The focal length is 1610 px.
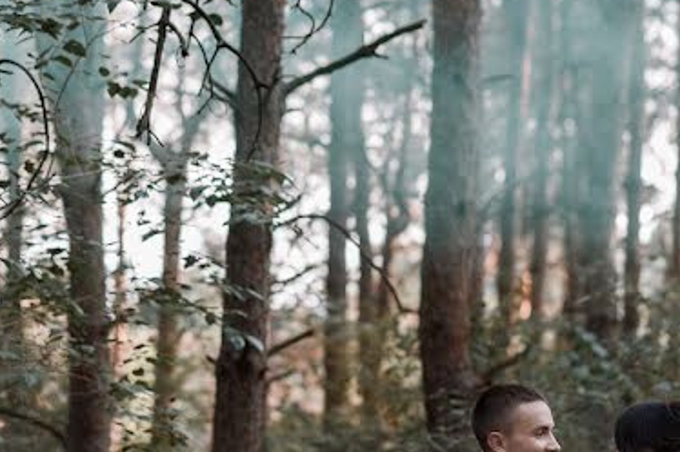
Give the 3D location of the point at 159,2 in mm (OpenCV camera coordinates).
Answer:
(-680, -841, 5985)

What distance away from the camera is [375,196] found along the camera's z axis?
33834 mm

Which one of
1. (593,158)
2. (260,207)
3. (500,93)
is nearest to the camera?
(260,207)

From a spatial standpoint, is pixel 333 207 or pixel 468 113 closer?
pixel 468 113

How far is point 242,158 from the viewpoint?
855cm

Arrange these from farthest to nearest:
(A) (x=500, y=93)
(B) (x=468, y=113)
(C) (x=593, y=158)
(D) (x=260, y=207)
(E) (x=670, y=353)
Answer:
(A) (x=500, y=93)
(C) (x=593, y=158)
(E) (x=670, y=353)
(B) (x=468, y=113)
(D) (x=260, y=207)

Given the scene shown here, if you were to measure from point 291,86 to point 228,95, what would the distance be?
379mm

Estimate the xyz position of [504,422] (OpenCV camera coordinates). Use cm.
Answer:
(48, 57, 473)

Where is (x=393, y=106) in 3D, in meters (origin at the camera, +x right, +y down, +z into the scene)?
(1.10, -2.47, 33.10)

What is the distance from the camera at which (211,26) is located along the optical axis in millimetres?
6443

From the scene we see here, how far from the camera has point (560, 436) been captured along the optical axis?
1052 cm

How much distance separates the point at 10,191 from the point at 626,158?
66.6ft

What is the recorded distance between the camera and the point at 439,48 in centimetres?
1068

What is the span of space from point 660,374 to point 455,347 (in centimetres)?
207

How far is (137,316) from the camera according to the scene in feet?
25.6

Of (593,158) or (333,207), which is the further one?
(333,207)

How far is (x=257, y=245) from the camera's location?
29.6 feet

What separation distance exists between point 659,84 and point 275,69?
26.8 m

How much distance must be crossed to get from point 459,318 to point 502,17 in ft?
68.3

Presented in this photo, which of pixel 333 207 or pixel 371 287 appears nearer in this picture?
pixel 333 207

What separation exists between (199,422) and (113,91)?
1042cm

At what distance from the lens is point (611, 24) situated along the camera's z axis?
17214 mm

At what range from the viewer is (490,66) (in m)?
31.6
